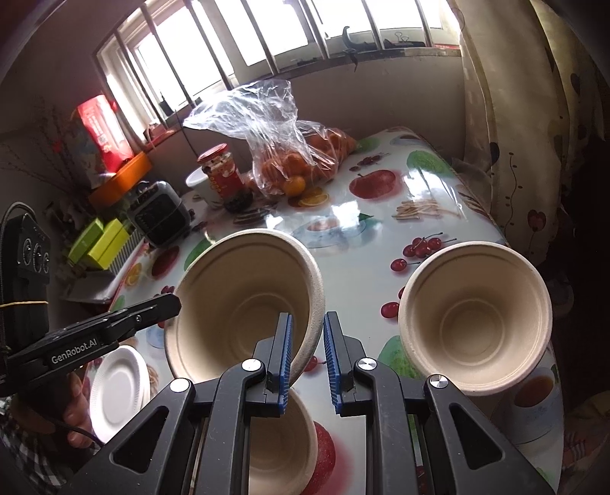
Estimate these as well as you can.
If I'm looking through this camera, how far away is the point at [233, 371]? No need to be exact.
74 mm
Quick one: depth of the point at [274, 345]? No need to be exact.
92 mm
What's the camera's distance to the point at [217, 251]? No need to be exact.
181 mm
